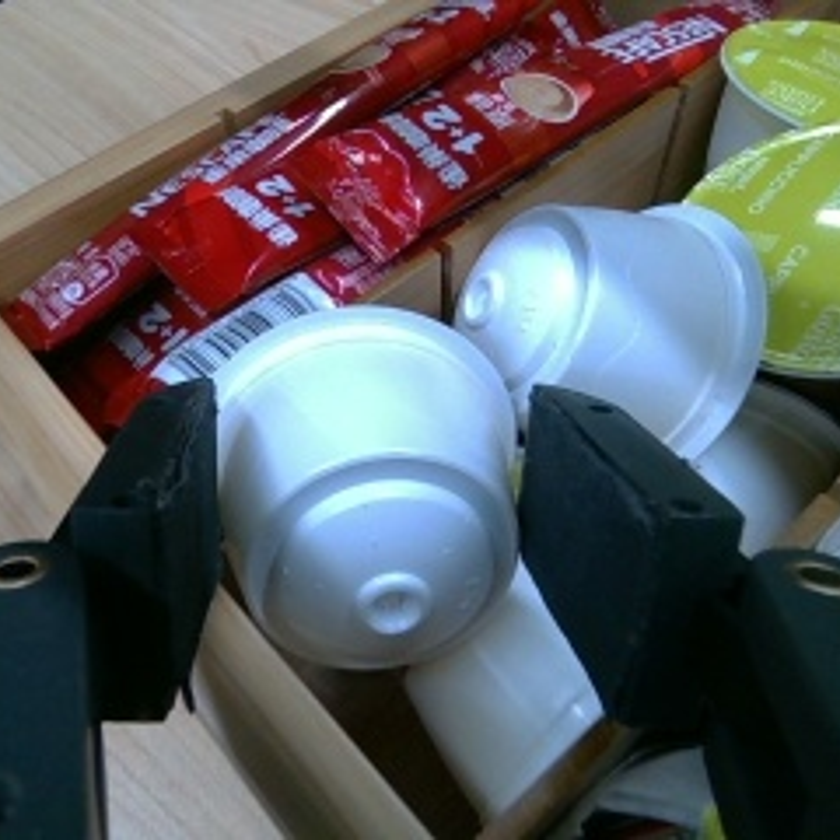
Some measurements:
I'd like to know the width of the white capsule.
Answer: 0.034 m
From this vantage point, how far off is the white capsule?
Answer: 0.082 m
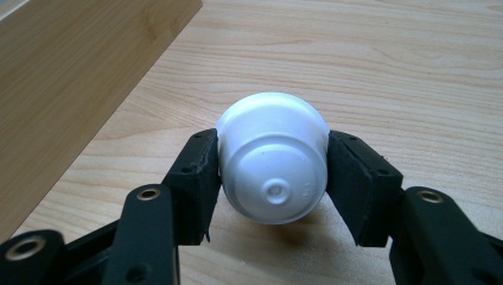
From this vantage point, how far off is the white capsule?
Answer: 0.081 m
